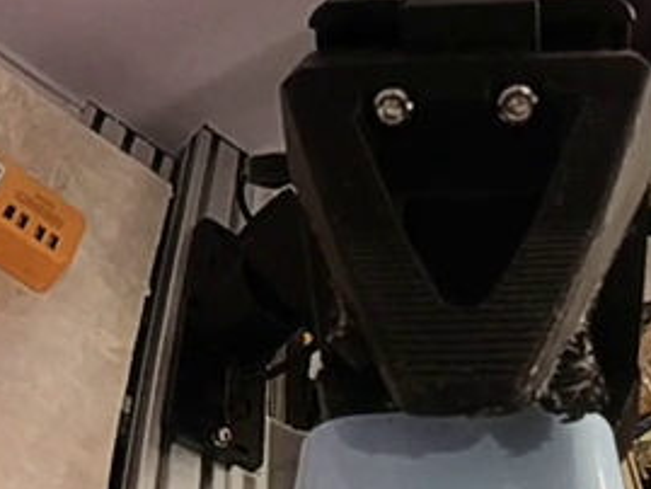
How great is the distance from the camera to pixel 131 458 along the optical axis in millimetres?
481

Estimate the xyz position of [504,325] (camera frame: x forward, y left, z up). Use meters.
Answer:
(0.102, -0.022, -0.010)

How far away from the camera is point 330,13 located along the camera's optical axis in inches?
6.35

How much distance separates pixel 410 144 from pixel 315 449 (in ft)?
0.189

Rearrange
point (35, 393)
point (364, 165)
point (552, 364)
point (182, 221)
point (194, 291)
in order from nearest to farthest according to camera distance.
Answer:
point (552, 364) < point (364, 165) < point (35, 393) < point (194, 291) < point (182, 221)

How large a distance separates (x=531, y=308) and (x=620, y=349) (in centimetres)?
7.5

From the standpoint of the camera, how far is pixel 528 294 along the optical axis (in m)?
0.105

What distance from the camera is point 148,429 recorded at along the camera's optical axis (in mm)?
500

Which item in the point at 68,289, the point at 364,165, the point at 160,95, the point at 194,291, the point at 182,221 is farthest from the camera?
the point at 160,95

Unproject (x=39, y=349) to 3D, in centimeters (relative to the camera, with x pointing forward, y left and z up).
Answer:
(47.9, 16.6, -6.2)

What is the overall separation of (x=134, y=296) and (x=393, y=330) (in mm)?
474

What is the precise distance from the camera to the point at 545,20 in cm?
15.0

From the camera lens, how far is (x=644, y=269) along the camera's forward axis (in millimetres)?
164

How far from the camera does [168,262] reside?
1.986 ft

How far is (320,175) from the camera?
0.130 metres

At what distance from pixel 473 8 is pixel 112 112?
23.65 inches

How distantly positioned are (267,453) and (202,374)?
68mm

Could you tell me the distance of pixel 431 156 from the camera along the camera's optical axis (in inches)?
5.51

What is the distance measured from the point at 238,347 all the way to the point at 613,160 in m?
0.449

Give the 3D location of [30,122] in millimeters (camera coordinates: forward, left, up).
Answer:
(583, 212, 83)

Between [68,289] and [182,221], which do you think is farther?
[182,221]

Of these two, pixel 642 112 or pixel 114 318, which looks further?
pixel 114 318

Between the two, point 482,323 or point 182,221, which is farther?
point 182,221
